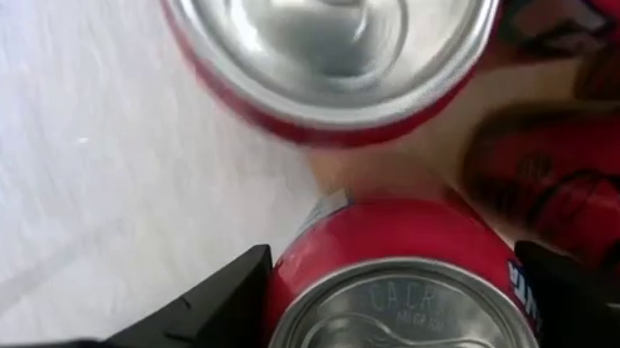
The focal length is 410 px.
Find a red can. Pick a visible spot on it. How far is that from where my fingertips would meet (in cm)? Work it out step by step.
Where the fingertips would meet: pixel (389, 270), depth ≈ 10.9 cm
Red can: pixel (401, 333), depth ≈ 7.6 cm
Forward = object depth − fingertip depth = 7.6 − 10.9 = -3.3 cm
Right of the fingertips ≈ -0.1 cm
Down from the fingertips ≈ 0.6 cm
Distance = √(forward² + right² + down²) = √((-3.3)² + (-0.1)² + 0.6²) = 3.4 cm
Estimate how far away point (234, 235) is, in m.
0.238
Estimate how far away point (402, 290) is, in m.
0.075
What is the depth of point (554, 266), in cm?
9.1
